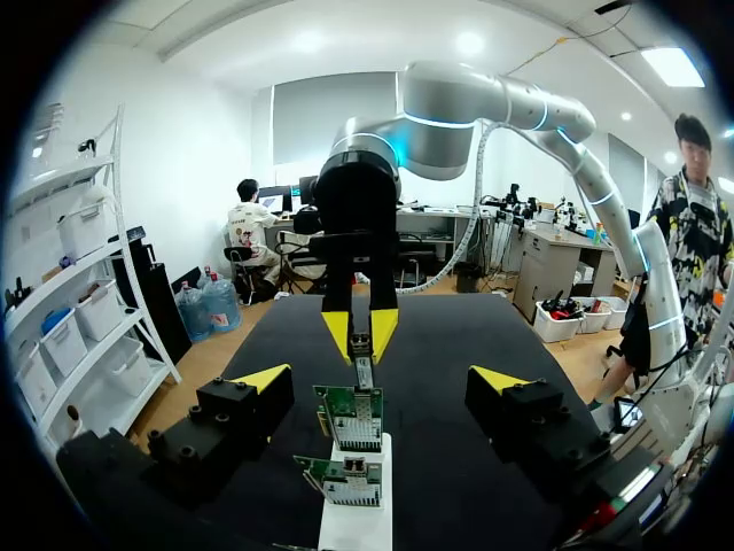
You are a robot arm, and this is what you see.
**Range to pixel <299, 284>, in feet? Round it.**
Roughly 8 ft

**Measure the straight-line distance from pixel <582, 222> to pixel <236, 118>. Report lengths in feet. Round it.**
Roughly 15 ft

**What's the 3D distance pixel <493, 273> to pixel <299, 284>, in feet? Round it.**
Roughly 7 ft

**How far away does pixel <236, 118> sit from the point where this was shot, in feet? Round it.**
Roughly 7 ft

